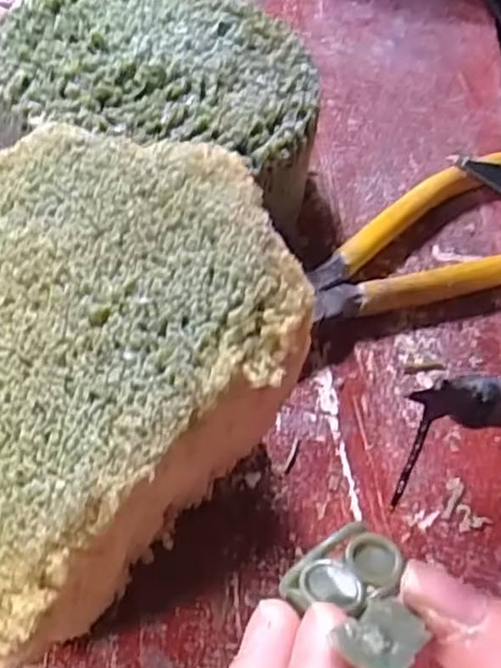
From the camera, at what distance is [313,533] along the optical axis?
167mm

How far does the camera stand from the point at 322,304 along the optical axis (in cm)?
20.2

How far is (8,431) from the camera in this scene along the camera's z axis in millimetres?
111

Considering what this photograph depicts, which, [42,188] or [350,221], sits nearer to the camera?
[42,188]

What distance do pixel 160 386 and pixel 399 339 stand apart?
11.5 centimetres

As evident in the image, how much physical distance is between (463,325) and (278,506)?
0.093 meters

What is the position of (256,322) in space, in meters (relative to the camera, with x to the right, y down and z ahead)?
(0.000, -0.002, 0.128)

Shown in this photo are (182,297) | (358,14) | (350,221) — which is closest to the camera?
(182,297)

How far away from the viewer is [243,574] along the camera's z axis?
0.156m

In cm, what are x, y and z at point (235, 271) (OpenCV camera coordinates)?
(-0.4, -1.2, 13.1)

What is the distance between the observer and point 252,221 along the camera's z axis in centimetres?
13.7

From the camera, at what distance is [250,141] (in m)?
0.194

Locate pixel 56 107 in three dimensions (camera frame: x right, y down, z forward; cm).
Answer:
(-5.5, -6.2, 17.8)

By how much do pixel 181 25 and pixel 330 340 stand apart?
0.109m

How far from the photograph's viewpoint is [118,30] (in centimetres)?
20.1

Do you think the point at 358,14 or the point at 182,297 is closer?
the point at 182,297

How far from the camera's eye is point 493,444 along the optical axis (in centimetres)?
20.0

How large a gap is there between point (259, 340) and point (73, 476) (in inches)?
1.75

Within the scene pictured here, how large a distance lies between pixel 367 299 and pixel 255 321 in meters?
0.089

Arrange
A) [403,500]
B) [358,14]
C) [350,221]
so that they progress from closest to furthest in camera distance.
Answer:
[403,500] < [350,221] < [358,14]

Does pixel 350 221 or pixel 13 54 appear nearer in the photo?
pixel 13 54

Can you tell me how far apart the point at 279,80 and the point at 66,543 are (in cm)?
15.9

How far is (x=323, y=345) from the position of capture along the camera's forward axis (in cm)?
20.7
